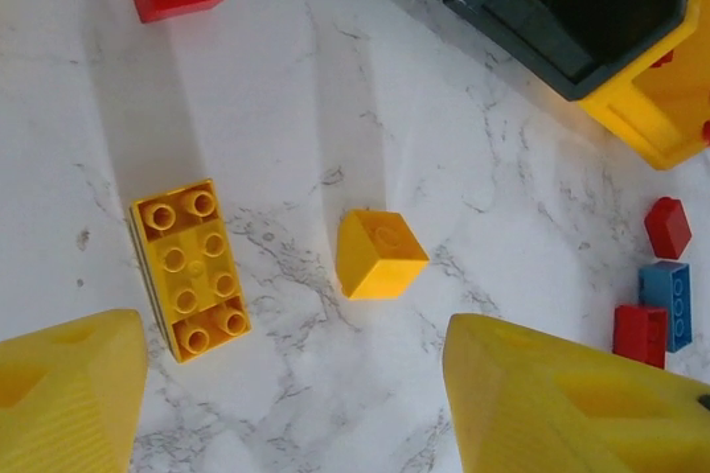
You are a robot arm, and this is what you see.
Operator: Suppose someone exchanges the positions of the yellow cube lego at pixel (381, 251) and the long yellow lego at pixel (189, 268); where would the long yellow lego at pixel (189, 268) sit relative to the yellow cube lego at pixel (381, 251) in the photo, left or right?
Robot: Right
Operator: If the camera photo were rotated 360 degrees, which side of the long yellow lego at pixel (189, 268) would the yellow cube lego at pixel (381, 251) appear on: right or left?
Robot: Right
